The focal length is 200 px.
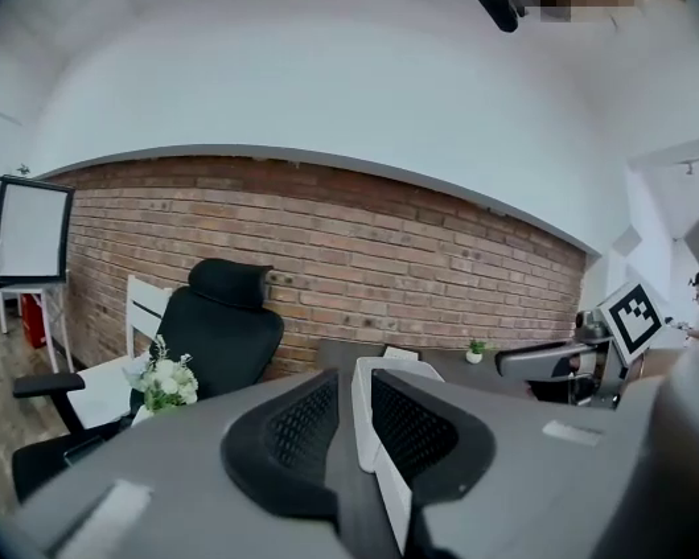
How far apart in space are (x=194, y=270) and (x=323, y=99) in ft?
2.52

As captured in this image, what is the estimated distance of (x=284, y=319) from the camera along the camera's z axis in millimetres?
761

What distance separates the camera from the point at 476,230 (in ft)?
2.60

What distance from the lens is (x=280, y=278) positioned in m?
0.75

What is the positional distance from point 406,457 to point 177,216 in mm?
1045

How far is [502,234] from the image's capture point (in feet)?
2.65

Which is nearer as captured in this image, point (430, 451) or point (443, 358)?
point (430, 451)

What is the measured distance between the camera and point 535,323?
2.861 feet

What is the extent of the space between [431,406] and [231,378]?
0.57 m

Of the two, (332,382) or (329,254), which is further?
(329,254)

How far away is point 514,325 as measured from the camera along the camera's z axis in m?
0.85

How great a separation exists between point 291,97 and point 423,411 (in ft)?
2.96

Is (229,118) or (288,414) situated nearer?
(288,414)

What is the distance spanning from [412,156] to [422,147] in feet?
0.19

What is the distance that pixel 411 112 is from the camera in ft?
1.95

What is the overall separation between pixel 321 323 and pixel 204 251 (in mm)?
565

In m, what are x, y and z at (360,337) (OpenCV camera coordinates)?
(0.042, 0.236, 0.788)

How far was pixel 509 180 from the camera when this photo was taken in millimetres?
646

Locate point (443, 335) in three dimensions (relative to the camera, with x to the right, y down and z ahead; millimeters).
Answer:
(415, 248, 819)

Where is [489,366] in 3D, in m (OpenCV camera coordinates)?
(0.553, 0.350, 0.657)

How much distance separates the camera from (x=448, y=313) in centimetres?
81.3

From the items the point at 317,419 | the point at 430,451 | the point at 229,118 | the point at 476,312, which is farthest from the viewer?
the point at 476,312

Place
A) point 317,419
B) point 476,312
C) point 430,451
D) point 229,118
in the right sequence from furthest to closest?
point 476,312
point 229,118
point 317,419
point 430,451
